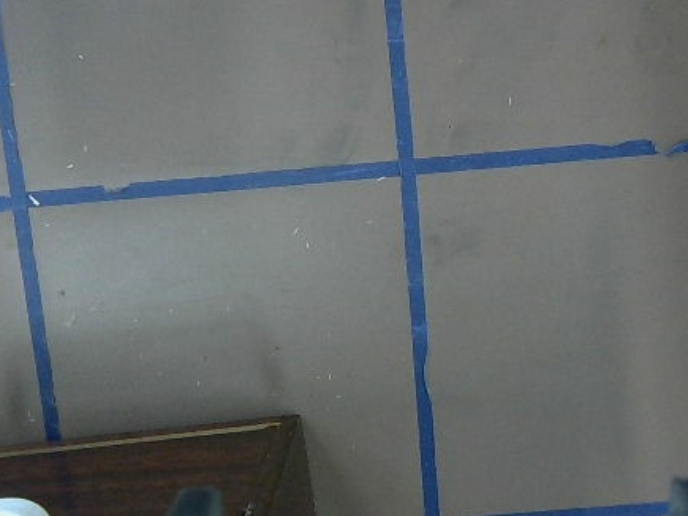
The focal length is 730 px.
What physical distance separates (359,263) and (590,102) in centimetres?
17.4

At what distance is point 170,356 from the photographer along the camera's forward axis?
1.589 ft

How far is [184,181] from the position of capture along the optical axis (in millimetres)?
463

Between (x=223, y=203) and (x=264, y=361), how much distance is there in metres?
0.105

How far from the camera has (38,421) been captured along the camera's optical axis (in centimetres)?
49.8

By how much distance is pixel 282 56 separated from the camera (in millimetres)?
445

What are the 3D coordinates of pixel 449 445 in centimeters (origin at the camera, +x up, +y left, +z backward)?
(-12.3, -7.0, -48.4)

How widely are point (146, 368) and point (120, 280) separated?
0.194 feet

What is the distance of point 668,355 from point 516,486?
0.131m

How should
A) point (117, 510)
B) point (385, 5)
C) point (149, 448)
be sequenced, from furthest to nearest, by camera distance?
point (149, 448) > point (385, 5) > point (117, 510)

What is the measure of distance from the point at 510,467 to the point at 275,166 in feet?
0.815

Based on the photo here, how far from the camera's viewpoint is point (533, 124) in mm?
444

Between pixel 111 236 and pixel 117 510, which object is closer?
pixel 117 510

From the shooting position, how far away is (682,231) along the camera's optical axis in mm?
450

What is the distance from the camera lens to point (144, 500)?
401 millimetres

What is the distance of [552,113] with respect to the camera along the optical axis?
1.449 ft

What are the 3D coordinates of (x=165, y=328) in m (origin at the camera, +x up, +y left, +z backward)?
(-0.045, 0.114, -0.481)

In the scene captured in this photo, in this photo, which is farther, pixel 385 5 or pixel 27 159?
pixel 27 159

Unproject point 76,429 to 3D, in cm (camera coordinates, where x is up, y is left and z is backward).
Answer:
(-11.3, 17.5, -49.8)

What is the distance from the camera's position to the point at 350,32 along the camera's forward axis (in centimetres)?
44.0

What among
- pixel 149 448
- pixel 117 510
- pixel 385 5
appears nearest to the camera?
pixel 117 510

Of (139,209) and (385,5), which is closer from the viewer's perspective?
(385,5)

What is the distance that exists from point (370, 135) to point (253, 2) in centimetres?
10.6
